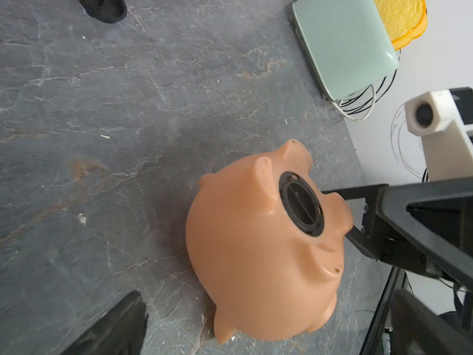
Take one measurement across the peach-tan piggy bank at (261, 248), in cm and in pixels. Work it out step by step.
Physical size ≈ 11.6 cm
Edges: (194, 270), (352, 219)
Apparent size = √((352 - 194)² + (270 - 219)²) = 166 px
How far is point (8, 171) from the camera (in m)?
0.14
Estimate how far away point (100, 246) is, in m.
0.16
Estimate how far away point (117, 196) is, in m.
0.17
